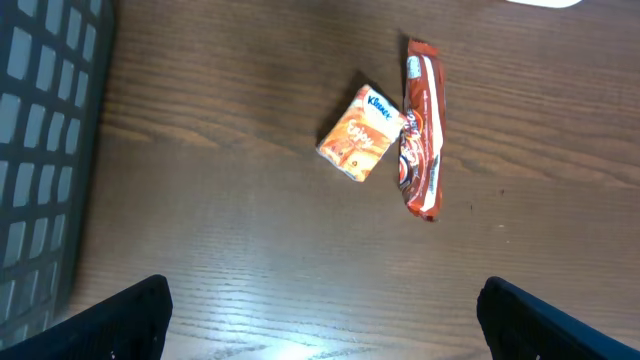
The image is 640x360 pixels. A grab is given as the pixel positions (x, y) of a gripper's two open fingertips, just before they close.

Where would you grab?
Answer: [[328, 114], [389, 160]]

